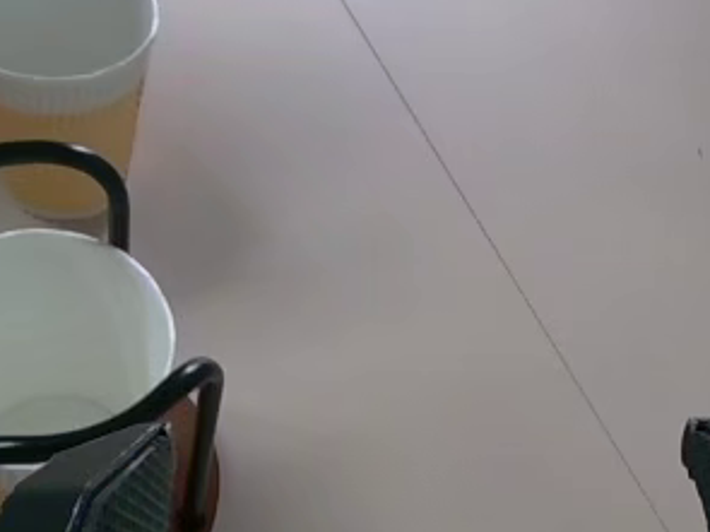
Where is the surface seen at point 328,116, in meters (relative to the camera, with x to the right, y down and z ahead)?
(-0.012, -0.069, 0.450)

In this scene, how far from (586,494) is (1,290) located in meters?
0.236

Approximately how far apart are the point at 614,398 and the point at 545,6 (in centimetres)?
23.7

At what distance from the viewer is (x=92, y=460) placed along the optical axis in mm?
86

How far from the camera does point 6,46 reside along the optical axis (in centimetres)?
36.2

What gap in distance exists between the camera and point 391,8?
0.502 m

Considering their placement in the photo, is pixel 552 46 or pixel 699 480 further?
pixel 552 46

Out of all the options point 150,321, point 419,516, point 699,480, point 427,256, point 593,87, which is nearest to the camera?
point 699,480

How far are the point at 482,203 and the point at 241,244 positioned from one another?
0.383 ft

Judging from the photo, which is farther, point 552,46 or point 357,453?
point 552,46

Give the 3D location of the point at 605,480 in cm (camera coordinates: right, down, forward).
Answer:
(10.1, 8.6, 37.9)

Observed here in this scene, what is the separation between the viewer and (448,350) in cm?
39.4

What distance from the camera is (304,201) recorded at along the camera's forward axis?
0.419m

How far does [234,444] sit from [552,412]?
133 mm

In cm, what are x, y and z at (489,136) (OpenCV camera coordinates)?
(6.5, -6.2, 46.9)

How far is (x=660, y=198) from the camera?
474mm

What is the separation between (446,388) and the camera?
0.384m

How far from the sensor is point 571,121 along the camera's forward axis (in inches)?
19.23

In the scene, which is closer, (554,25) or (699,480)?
(699,480)

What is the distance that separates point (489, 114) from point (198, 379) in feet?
0.932

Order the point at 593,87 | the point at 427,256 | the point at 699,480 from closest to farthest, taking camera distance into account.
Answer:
1. the point at 699,480
2. the point at 427,256
3. the point at 593,87

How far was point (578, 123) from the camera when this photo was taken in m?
0.489

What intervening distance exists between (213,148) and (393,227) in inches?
3.41
